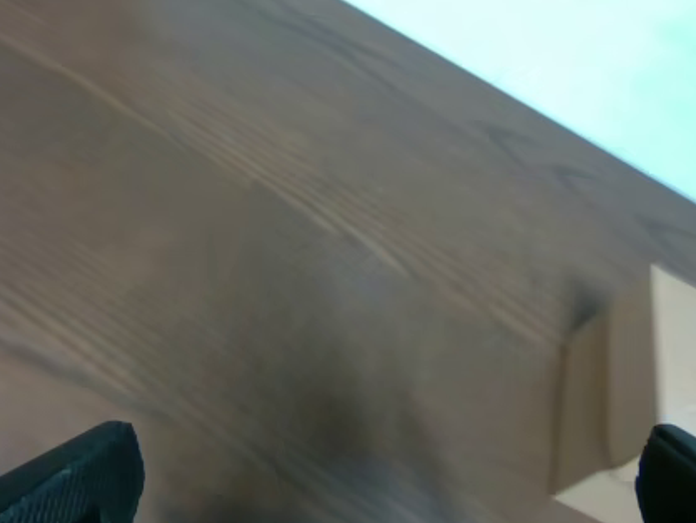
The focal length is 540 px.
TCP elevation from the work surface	209mm
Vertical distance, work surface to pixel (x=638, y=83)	80mm
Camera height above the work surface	298mm
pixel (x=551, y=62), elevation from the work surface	53mm
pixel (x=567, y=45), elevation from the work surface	78mm
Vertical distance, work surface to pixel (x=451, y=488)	0mm
